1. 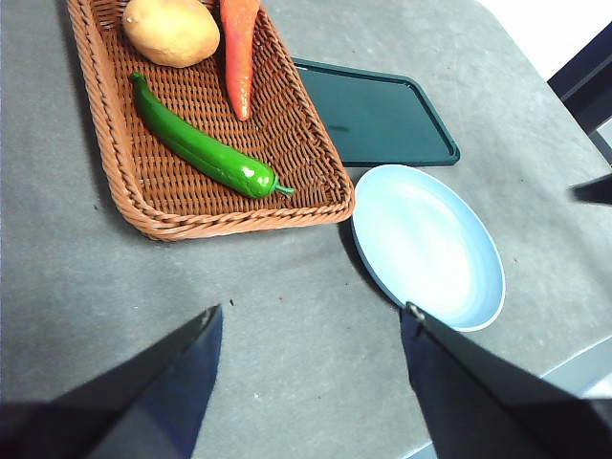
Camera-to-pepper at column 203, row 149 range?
Approx. 35.0cm.
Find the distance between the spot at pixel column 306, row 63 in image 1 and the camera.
Approx. 54.5cm.
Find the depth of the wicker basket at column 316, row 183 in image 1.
Approx. 39.0cm.
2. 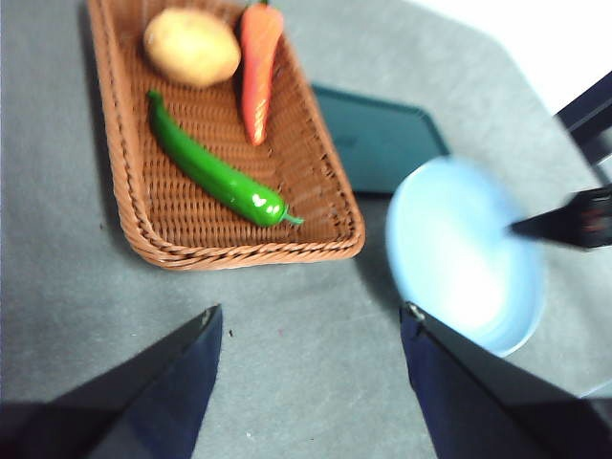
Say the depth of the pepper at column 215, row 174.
Approx. 34.4cm.
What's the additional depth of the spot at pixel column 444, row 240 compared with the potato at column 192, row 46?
Approx. 8.0cm.
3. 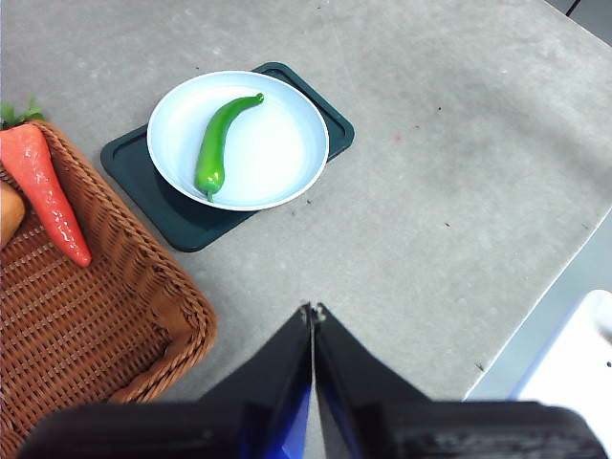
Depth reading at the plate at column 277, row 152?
Approx. 51.8cm.
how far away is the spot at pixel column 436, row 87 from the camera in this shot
Approx. 62.1cm.
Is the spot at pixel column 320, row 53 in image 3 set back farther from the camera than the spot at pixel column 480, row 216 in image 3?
Yes.
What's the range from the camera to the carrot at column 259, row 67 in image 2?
Approx. 41.4cm.
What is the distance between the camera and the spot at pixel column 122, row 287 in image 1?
Approx. 29.8cm.
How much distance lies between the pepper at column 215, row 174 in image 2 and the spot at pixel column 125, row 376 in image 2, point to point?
Approx. 27.0cm.
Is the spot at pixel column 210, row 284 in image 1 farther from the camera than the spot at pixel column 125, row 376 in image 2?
Yes.
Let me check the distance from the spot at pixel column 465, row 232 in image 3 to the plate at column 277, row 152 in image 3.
Approx. 24.0cm.
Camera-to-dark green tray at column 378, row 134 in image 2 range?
Approx. 56.3cm.
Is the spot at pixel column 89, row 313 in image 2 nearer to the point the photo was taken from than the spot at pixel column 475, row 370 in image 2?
No.
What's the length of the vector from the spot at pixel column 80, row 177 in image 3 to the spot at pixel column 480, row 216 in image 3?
Approx. 43.3cm.
